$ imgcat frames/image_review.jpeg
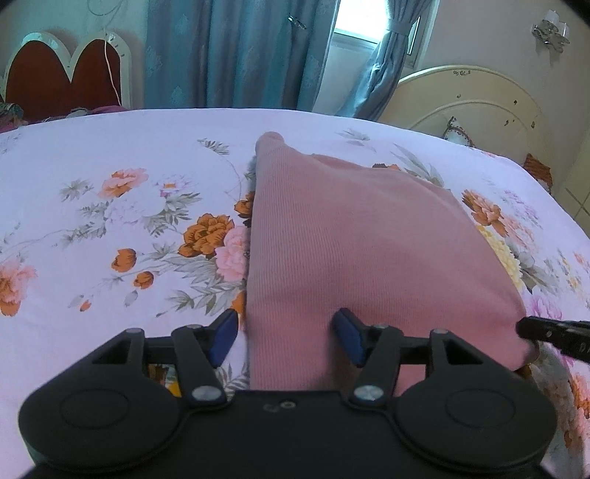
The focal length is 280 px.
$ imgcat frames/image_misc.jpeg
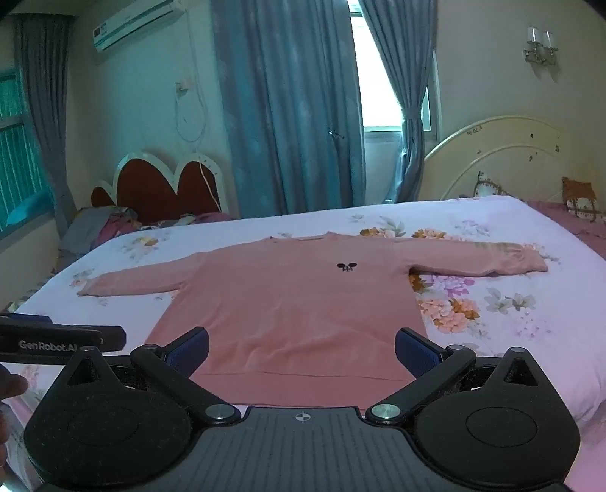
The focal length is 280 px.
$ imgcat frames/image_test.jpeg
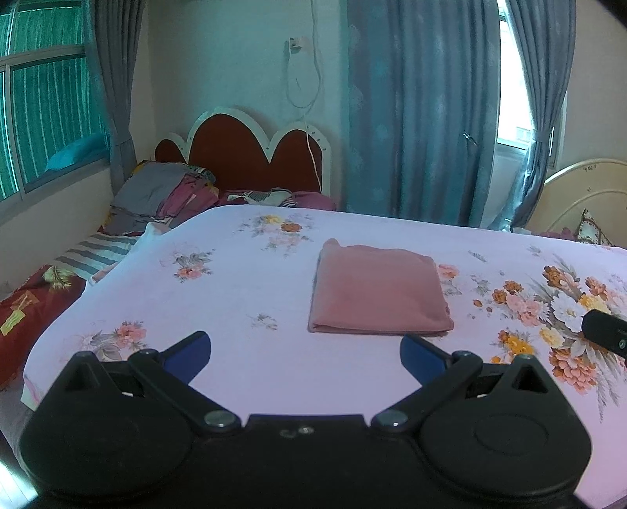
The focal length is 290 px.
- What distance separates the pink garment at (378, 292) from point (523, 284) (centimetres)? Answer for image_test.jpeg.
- About 39.4 centimeters, straight-line.
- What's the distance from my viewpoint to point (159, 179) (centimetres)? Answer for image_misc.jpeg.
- About 187.5 centimeters.
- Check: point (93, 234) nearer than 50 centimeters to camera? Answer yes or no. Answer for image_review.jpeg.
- Yes.
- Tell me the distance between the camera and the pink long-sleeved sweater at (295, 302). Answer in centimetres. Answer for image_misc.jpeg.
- It's 53.7 centimeters away.
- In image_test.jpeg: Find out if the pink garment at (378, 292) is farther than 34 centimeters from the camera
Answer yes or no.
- Yes.
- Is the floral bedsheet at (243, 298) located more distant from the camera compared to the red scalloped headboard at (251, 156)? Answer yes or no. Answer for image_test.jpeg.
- No.
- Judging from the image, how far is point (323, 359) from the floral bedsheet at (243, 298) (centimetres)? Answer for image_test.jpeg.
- Straight line: 21.1 centimeters.
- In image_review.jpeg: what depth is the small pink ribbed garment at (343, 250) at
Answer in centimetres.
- Roughly 17.1 centimeters.
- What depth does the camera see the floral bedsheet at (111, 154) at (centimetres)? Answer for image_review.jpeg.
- That's 29.8 centimeters.
